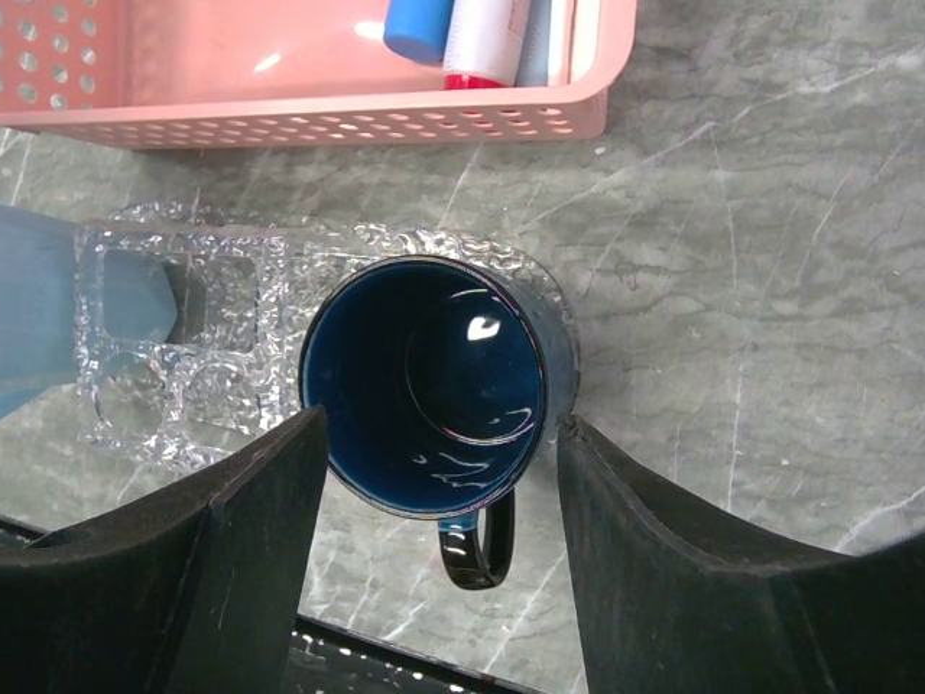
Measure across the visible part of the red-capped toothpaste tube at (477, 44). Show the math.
Actual size ≈ 3.1 cm
Edge pixels: (447, 44), (522, 44)
Size in the image = 522 - 447 = 75 px
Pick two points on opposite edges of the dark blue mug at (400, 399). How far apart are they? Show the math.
Actual size ≈ 8.8 cm
Edge pixels: (300, 361), (535, 452)
Size in the image = √((535 - 300)² + (452 - 361)²) = 252 px
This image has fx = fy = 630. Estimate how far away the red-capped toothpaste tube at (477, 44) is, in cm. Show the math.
Depth = focal length × actual size / size in the image = 630 × 3.1 / 75 = 26.0 cm
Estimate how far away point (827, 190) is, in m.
0.248
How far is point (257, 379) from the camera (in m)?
0.233
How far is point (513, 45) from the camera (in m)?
0.257
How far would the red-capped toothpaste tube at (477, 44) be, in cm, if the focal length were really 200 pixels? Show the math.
Depth = focal length × actual size / size in the image = 200 × 3.1 / 75 = 8.3 cm
